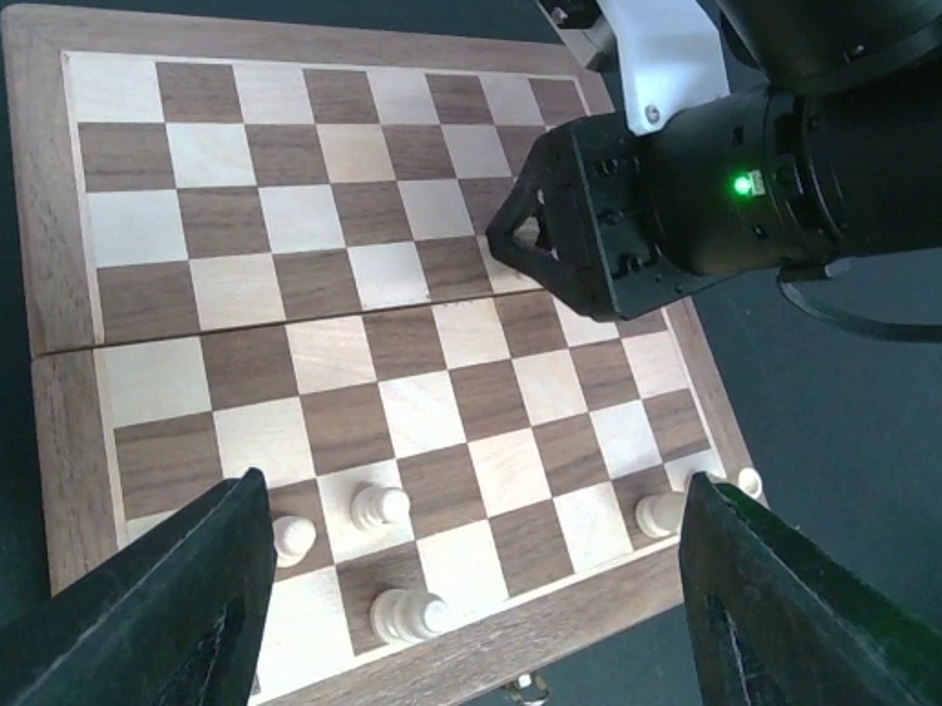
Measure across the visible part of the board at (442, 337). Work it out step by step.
Physical span: about 28.5 cm
Edge pixels: (33, 372), (695, 316)
Span in the image = sqrt((695 - 33)^2 + (372 - 316)^2) = 664 px
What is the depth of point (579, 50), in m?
0.253
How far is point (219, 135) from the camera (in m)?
0.288
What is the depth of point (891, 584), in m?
0.385
